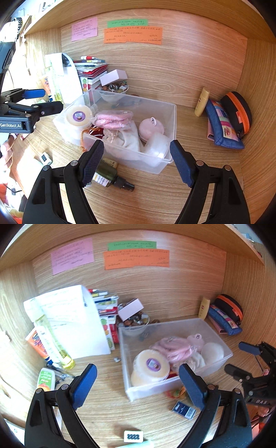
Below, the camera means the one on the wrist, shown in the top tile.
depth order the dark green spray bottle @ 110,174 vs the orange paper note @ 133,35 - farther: orange paper note
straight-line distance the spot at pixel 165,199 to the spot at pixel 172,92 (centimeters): 33.5
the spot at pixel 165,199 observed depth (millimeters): 146
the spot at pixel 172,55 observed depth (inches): 11.5
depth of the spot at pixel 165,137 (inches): 7.3
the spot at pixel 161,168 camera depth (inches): 6.4
